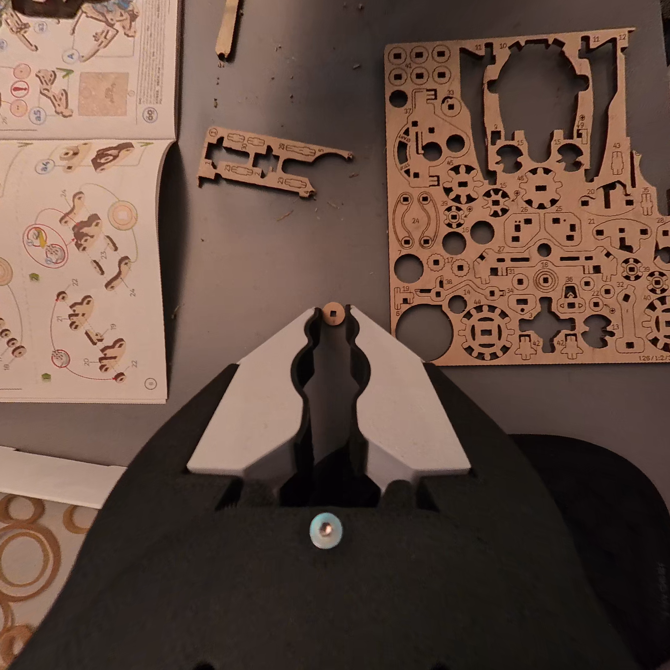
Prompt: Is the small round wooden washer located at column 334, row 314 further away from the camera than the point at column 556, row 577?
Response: Yes

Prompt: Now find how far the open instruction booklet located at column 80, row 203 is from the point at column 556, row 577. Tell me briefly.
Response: About 22.2cm.

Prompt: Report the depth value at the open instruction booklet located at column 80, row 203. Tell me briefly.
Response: Roughly 14.4cm.

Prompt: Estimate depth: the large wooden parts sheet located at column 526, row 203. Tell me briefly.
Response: About 15.6cm.

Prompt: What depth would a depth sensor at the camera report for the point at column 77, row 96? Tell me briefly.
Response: 16.2cm or so.

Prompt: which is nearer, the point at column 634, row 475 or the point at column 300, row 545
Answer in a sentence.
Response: The point at column 300, row 545 is nearer the lens.

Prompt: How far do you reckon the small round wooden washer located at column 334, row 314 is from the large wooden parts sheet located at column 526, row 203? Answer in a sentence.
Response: It's about 12.3cm.

